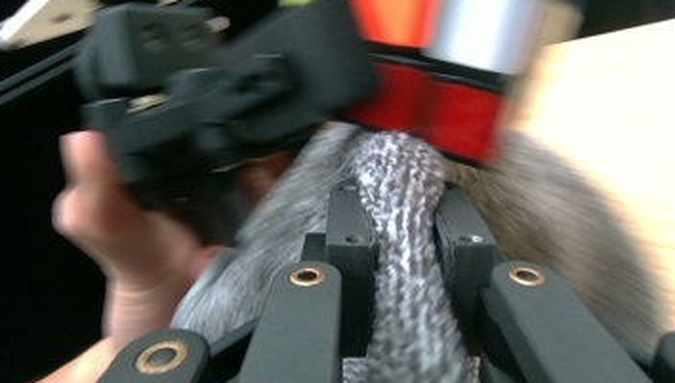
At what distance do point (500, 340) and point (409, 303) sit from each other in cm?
1.7

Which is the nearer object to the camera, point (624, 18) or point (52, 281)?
point (52, 281)

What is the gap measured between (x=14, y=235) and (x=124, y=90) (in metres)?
0.73

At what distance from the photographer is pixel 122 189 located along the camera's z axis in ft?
0.41

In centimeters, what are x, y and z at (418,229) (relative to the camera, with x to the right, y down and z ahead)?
(1.7, 0.8, 8.4)

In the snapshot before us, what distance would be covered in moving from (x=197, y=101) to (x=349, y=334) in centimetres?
6.6

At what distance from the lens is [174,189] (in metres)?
0.14

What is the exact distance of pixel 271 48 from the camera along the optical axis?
0.306 feet

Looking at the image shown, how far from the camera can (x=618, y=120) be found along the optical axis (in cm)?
34.8

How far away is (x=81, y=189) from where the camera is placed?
12.1 centimetres

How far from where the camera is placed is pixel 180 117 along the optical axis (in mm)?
105

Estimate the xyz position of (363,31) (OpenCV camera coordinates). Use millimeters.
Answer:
(6, -34, 88)

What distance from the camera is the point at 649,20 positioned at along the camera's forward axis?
115.1cm

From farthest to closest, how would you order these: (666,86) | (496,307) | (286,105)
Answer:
1. (666,86)
2. (286,105)
3. (496,307)

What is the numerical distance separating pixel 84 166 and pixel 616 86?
1.515 feet

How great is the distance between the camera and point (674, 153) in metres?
0.28

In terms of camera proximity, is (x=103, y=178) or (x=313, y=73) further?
(x=103, y=178)

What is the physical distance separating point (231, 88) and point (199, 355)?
62mm

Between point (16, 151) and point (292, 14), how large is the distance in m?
0.81

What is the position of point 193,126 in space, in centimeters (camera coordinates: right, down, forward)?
(-3.6, -1.6, 10.6)

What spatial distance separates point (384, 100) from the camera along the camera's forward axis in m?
0.09

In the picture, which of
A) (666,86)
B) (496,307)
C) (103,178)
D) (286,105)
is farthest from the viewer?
(666,86)

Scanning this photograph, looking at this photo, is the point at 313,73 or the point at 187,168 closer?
the point at 313,73
